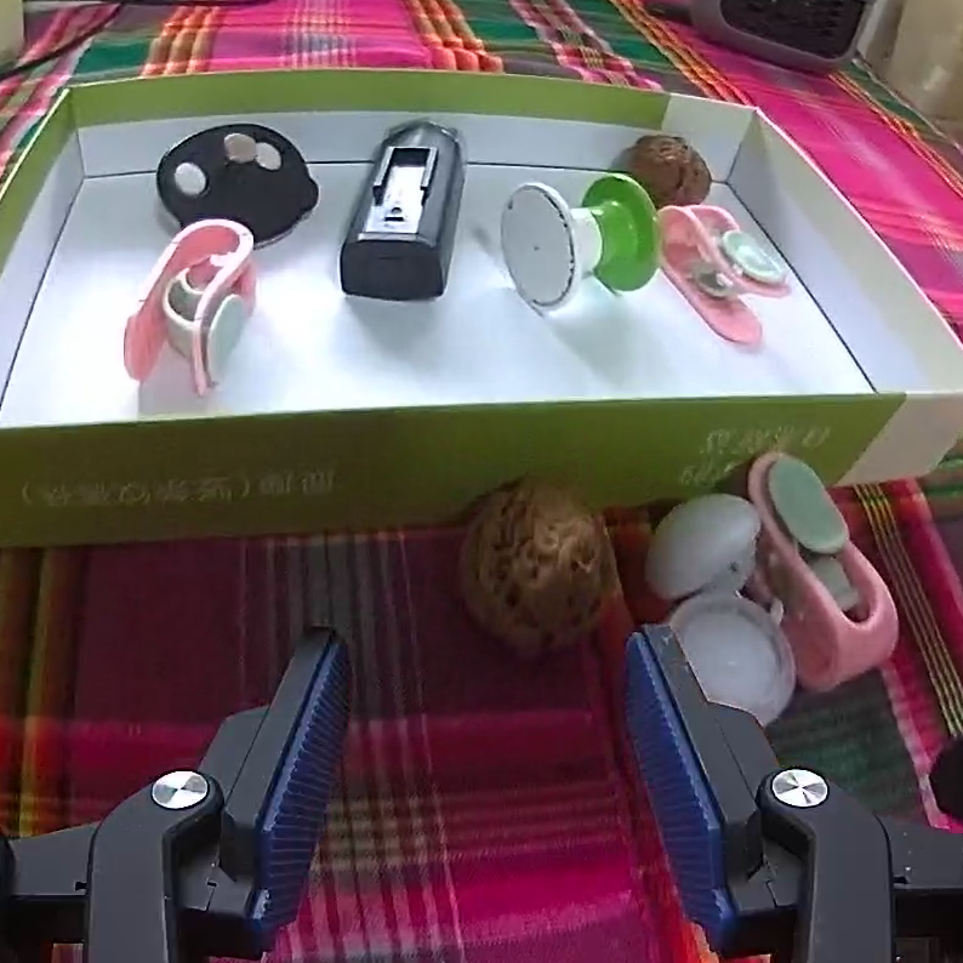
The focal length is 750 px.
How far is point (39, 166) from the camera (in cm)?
16.8
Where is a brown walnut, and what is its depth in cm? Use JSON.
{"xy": [539, 565], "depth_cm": 12.0}
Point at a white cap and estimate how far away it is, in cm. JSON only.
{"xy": [702, 541], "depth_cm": 13.5}
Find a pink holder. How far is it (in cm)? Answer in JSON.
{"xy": [718, 262], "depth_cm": 19.8}
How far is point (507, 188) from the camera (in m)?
0.23
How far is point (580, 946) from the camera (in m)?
0.10
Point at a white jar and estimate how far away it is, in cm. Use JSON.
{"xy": [730, 656], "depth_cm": 12.5}
